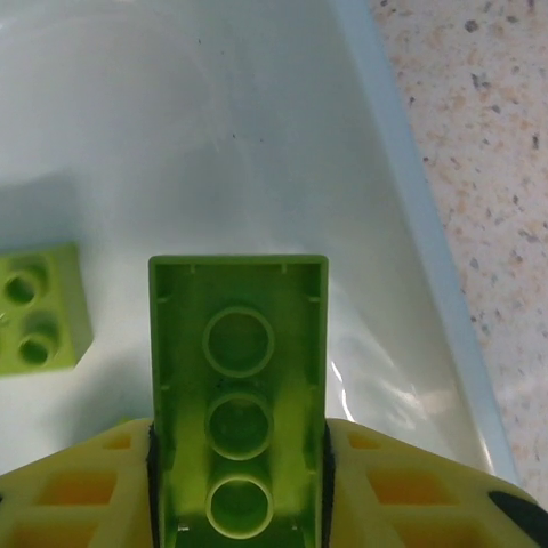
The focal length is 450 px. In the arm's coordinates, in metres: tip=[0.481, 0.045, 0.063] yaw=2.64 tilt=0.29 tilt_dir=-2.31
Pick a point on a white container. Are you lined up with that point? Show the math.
White container: at (403, 206)
Spot straight below the gripper: (241, 444)
Error right in the image ≈ 0.055 m
Error up in the image ≈ 0.048 m
Image right, in the arm's axes = (cos(yaw), sin(yaw)) = (cos(2.64), sin(2.64)) = (-0.877, 0.481)
Image up, in the arm's axes = (-sin(yaw), cos(yaw)) = (-0.481, -0.877)
Move = error right · image right + error up · image up = 0.055 · (-0.877, 0.481) + 0.048 · (-0.481, -0.877) = (-0.071, -0.016) m
Target = tip + move = (0.481, 0.045) + (-0.071, -0.016) = (0.410, 0.029) m
Distance to move = √((-0.071)² + (-0.016)²) = 0.073 m
Lined up (within 0.02 m)? 0.073 ≥ 0.02, so no
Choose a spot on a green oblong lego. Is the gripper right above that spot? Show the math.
Green oblong lego: at (239, 365)
Spot straight below the gripper: (241, 444)
Error right in the image ≈ 0.000 m
Error up in the image ≈ 0.019 m
Image right, in the arm's axes = (cos(yaw), sin(yaw)) = (cos(2.64), sin(2.64)) = (-0.877, 0.481)
Image up, in the arm's axes = (-sin(yaw), cos(yaw)) = (-0.481, -0.877)
Move = error right · image right + error up · image up = 0.000 · (-0.877, 0.481) + 0.019 · (-0.481, -0.877) = (-0.009, -0.017) m
Target = tip + move = (0.481, 0.045) + (-0.009, -0.017) = (0.472, 0.028) m
Distance to move = √((-0.009)² + (-0.017)²) = 0.019 m
Lined up (within 0.02 m)? 0.019 < 0.02, so yes
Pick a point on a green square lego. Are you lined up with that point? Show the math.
Green square lego: at (9, 312)
Spot straight below the gripper: (241, 444)
Error right in the image ≈ -0.056 m
Error up in the image ≈ 0.024 m
Image right, in the arm's axes = (cos(yaw), sin(yaw)) = (cos(2.64), sin(2.64)) = (-0.877, 0.481)
Image up, in the arm's axes = (-sin(yaw), cos(yaw)) = (-0.481, -0.877)
Move = error right · image right + error up · image up = -0.056 · (-0.877, 0.481) + 0.024 · (-0.481, -0.877) = (0.038, -0.048) m
Target = tip + move = (0.481, 0.045) + (0.038, -0.048) = (0.519, -0.003) m
Distance to move = √(0.038² + (-0.048)²) = 0.061 m
Lined up (within 0.02 m)? 0.061 ≥ 0.02, so no
